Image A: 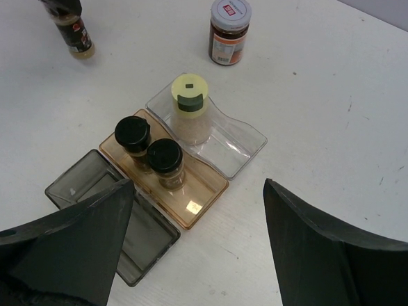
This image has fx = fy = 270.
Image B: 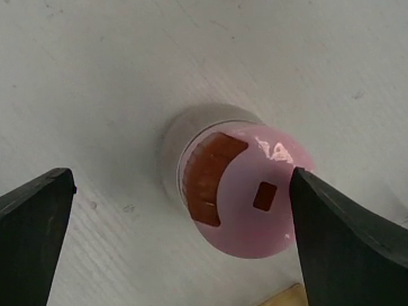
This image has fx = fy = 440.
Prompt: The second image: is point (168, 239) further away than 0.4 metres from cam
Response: Nope

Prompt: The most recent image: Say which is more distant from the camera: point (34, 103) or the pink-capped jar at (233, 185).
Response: Point (34, 103)

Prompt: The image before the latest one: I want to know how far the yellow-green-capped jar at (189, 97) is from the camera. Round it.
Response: 0.33 metres

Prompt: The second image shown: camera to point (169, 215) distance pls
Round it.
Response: 0.26 metres

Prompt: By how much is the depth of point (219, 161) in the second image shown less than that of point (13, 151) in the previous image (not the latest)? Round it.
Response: 0.27 metres

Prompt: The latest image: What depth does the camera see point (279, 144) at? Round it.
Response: 0.15 metres

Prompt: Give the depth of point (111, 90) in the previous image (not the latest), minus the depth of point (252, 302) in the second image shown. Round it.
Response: 0.19 metres

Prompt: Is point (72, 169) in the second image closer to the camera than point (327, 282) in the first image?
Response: Nope

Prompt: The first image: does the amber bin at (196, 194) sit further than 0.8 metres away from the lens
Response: Nope

